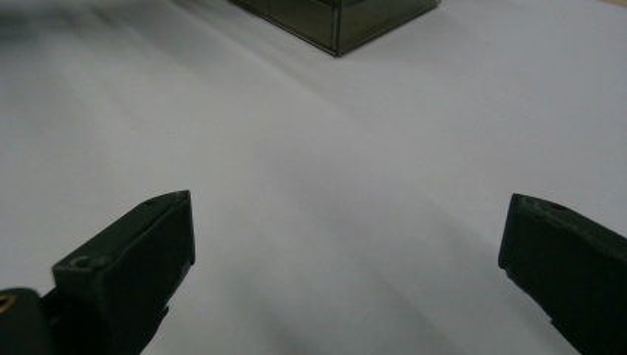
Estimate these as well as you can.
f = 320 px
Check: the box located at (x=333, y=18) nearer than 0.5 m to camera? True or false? true
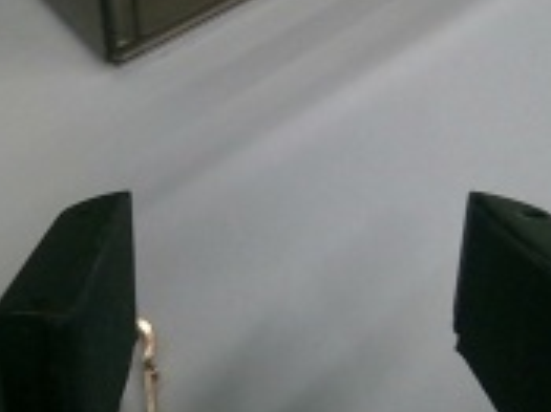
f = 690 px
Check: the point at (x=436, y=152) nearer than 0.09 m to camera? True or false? false
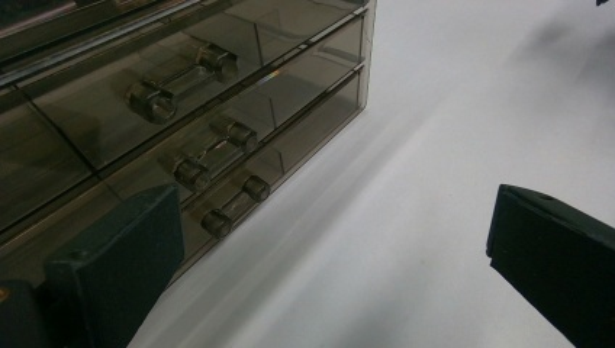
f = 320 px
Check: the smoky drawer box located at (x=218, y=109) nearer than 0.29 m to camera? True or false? true
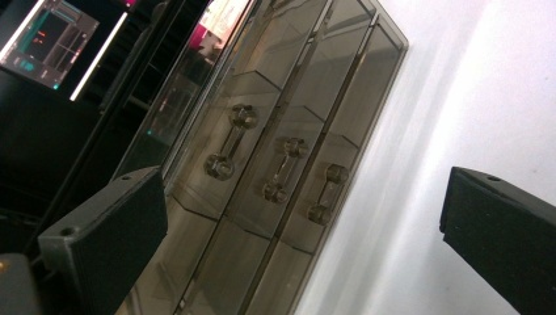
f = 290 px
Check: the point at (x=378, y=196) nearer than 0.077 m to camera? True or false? false
